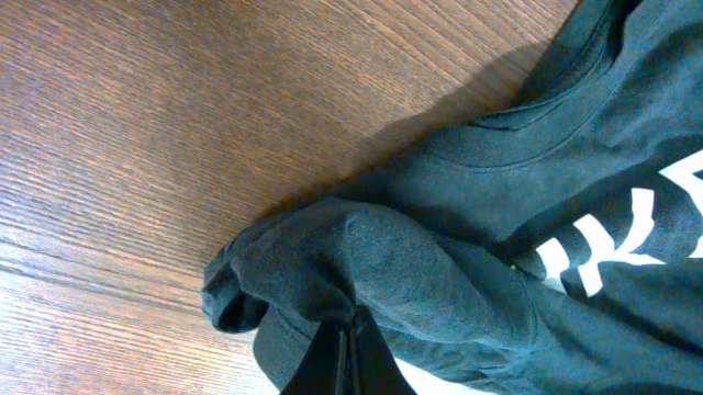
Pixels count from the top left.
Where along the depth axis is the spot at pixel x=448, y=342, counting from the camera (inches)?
~7.4 in.

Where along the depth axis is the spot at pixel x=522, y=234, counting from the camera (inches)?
~8.6 in.

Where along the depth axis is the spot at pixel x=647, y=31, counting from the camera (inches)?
~8.0 in.

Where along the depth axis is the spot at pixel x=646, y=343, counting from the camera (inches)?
~9.9 in.

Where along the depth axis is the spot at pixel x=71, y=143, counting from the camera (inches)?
~5.8 in.

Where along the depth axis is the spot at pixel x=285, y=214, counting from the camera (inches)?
~7.0 in.

